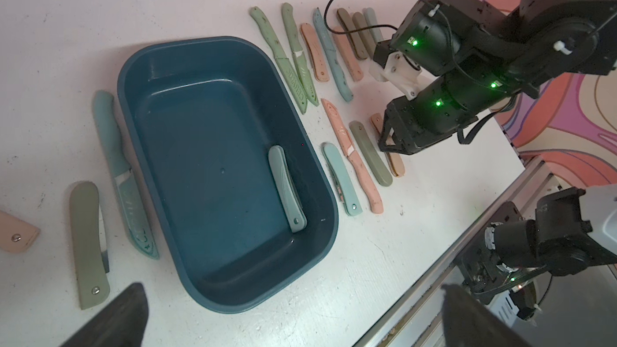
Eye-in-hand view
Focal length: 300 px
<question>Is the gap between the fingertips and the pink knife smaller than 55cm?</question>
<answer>Yep</answer>
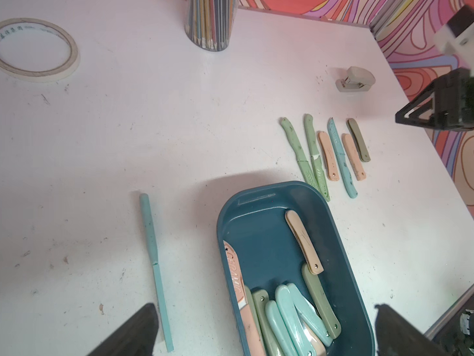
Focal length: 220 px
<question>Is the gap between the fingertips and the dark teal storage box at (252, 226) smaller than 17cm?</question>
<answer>Nope</answer>
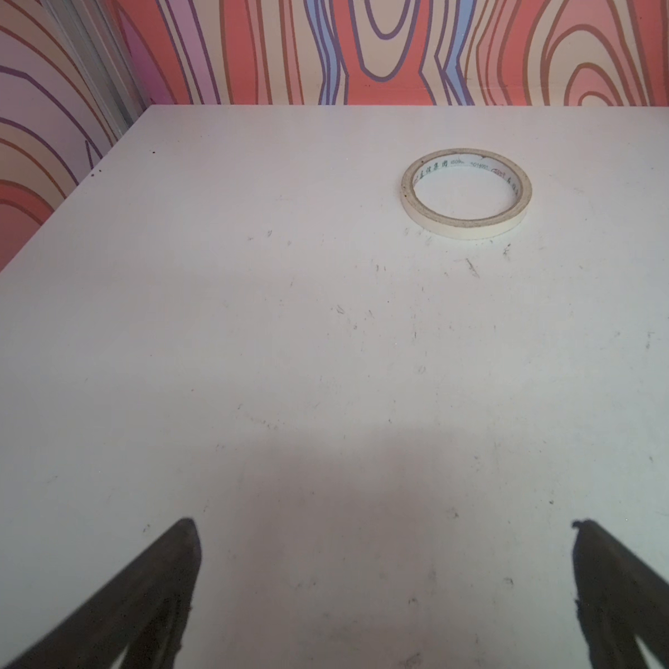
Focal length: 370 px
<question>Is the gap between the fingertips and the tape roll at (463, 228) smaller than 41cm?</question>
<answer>Yep</answer>
